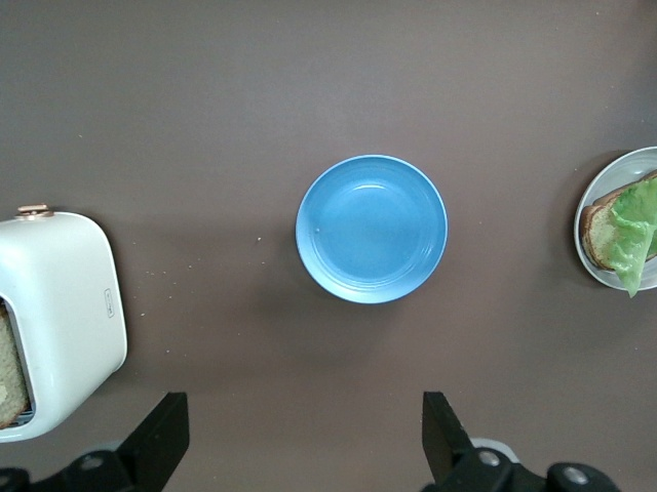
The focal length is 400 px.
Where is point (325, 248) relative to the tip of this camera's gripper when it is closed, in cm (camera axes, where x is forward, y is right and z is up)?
(37.3, 0.2, 6.5)

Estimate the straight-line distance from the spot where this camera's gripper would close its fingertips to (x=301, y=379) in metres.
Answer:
0.446

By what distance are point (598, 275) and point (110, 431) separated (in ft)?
2.454

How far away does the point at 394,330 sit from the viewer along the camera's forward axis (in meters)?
0.578

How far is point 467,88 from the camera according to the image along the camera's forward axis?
507 millimetres

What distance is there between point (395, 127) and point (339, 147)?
0.253 feet

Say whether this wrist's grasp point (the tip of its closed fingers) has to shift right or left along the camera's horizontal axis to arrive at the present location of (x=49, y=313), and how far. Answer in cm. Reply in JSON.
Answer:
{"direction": "left", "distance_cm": 27.5}

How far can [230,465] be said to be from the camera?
0.619 metres

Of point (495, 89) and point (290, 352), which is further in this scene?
point (290, 352)

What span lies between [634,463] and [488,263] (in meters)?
0.439

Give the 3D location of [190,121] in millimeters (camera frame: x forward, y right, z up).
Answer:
(501, -179, 164)

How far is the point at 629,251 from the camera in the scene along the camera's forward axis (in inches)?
20.04

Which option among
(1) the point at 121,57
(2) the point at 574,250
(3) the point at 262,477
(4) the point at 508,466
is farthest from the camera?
(3) the point at 262,477

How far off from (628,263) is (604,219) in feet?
0.212

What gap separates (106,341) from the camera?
49.5 cm

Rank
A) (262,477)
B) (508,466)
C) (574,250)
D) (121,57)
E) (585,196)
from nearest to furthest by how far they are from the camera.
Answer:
1. (508,466)
2. (121,57)
3. (585,196)
4. (574,250)
5. (262,477)

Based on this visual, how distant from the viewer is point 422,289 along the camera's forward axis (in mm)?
566

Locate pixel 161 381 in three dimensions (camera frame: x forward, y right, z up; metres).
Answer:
(0.581, -0.250, -0.193)

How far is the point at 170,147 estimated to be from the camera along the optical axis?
50.7 cm

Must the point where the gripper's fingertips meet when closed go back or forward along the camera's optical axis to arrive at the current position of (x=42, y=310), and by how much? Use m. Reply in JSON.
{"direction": "forward", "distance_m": 0.228}

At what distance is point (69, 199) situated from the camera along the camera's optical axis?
0.516 m

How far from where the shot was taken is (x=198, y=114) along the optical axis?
1.641 feet

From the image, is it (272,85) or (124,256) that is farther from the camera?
(124,256)

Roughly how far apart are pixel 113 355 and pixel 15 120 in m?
0.319

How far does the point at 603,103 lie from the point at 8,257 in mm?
706

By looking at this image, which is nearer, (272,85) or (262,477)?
(272,85)

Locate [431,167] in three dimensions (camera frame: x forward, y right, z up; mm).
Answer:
(527, 132, 110)
